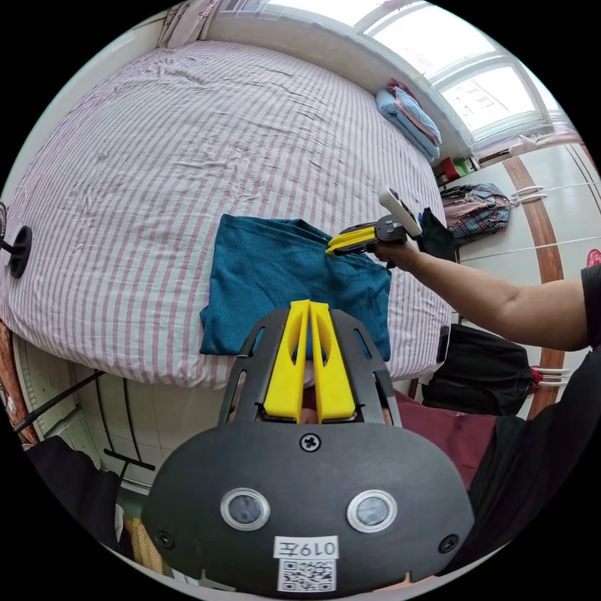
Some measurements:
Which object, point [256, 169] or point [452, 257], has more distance to the camera? Reply in plain English.
Answer: Of point [256, 169] and point [452, 257], the one farther from the camera is point [452, 257].
What depth would a depth sensor at the camera report for point [440, 382]? Reply in plain English.
Answer: Seen from the camera, point [440, 382] lies at a depth of 121 cm.
Calculate the distance from point [447, 402] to point [256, 169]. Reply in plain English.
Answer: The Euclidean distance from point [447, 402] to point [256, 169] measures 201 cm.
